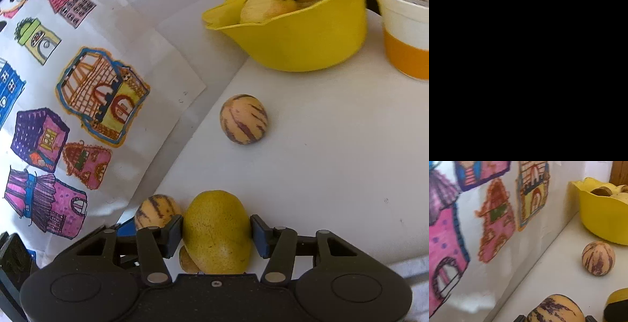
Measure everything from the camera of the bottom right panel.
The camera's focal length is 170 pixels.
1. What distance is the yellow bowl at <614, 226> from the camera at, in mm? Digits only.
271
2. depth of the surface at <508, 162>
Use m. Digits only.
0.120
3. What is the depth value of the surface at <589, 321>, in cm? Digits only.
11.0
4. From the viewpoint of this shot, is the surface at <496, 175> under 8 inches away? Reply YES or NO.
YES.
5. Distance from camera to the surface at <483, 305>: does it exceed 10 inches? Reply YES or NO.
NO.
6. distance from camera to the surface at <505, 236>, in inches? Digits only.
5.6
